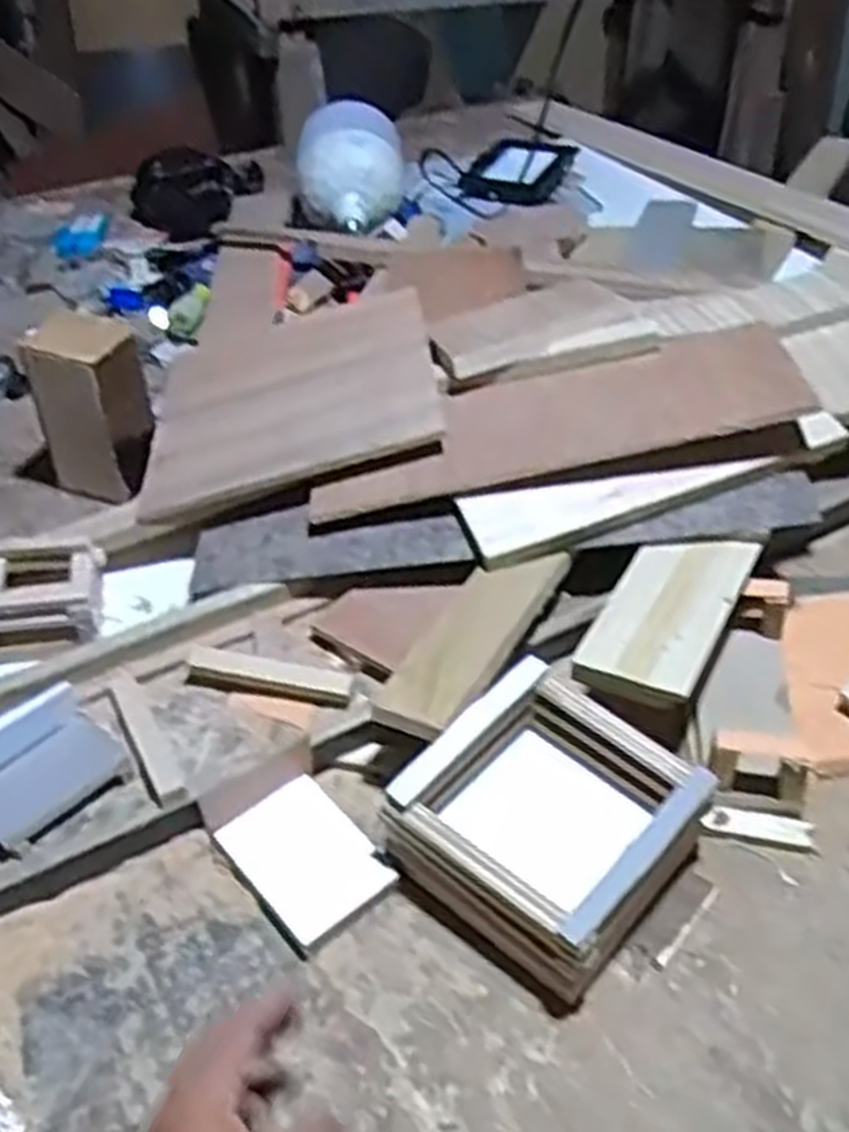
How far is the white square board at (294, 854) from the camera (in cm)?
63.5
